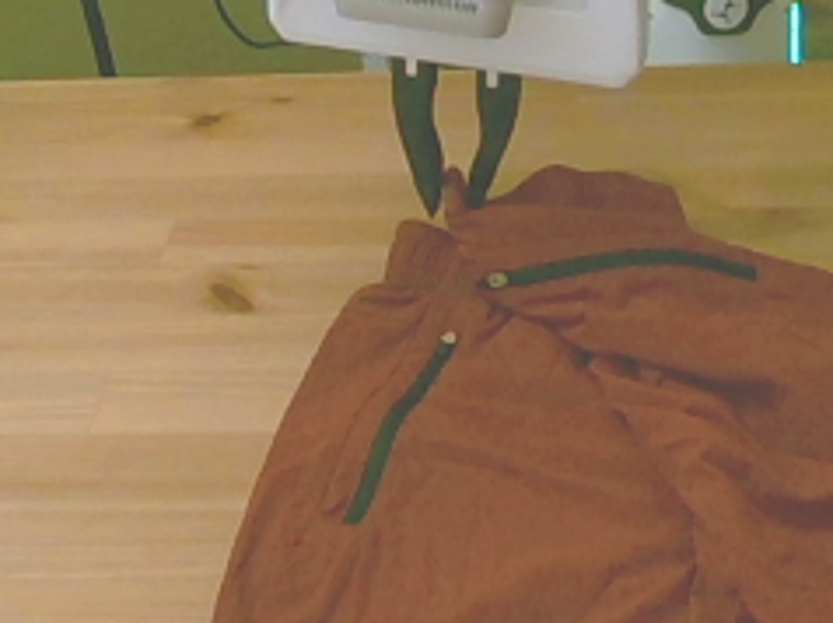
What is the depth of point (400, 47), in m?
0.715
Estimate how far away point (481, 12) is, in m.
0.693
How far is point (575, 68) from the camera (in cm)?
69.4
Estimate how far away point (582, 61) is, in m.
0.691
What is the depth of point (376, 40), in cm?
71.6
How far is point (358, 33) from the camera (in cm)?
71.7
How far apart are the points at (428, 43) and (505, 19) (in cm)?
4.5
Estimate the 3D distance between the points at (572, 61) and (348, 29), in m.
0.120
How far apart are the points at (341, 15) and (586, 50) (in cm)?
13.1
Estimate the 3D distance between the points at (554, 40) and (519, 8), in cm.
2.4
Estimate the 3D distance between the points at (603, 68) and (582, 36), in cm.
1.9
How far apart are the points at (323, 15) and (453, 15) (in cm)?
7.1
